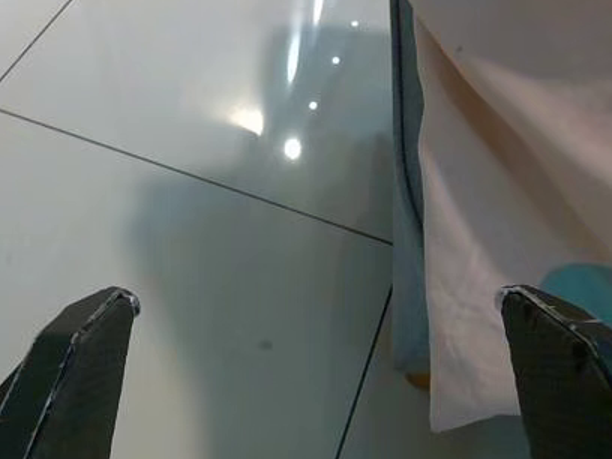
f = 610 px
Where along the depth axis is point 66,48, counting from the camera? In m, please.

0.898 meters

is point 359,381 further away than 0.3 meters from cam
True or false?

true

Where along the depth axis is point 81,231, counting from the camera? In m, please.

0.735 meters

How far away from the viewer does point 317,110 sit? In m, please.

0.847 meters

What distance is point 45,392 from the camera at? In m, please.

0.074 meters

Find the distance between point 440,146 and the camera. In m, please.

0.292 meters

